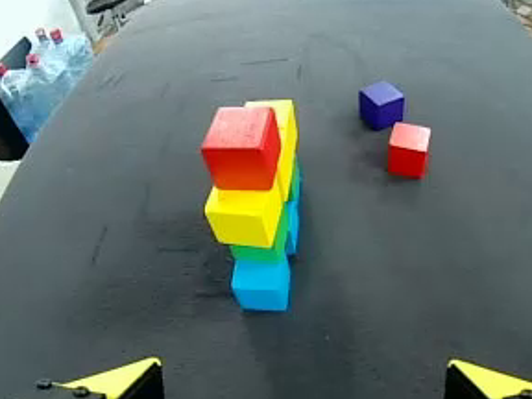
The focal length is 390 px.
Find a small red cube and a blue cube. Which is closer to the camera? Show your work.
Small red cube: at (409, 137), depth ≈ 29.3 cm
Blue cube: at (257, 281), depth ≈ 23.1 cm
Compare the depths: 23.1 < 29.3
Closer: blue cube
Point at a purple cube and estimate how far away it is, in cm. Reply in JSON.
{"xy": [381, 104], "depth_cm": 32.3}
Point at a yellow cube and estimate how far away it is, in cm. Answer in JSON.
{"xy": [244, 217], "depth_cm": 18.8}
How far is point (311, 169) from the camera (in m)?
0.325
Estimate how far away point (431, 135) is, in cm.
33.7
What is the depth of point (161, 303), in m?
0.261
